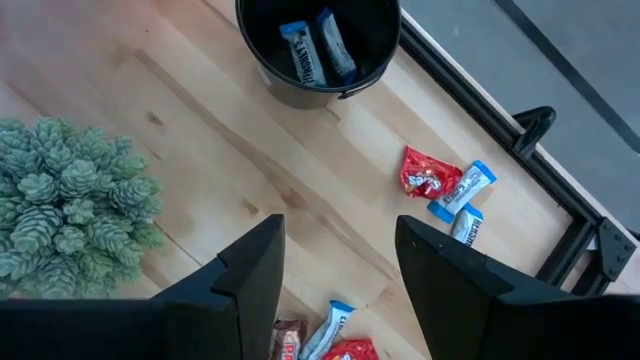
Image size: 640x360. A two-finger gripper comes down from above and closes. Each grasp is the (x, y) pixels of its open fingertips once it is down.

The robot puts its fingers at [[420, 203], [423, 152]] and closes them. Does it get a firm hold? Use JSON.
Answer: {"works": true}

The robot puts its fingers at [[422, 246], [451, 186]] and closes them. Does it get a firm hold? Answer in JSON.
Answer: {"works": false, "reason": "finger_hits_object"}

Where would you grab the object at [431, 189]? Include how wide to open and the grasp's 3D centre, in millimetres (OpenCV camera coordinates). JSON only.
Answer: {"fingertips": [[436, 224], [460, 163]], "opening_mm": 84, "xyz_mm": [162, 20, 406]}

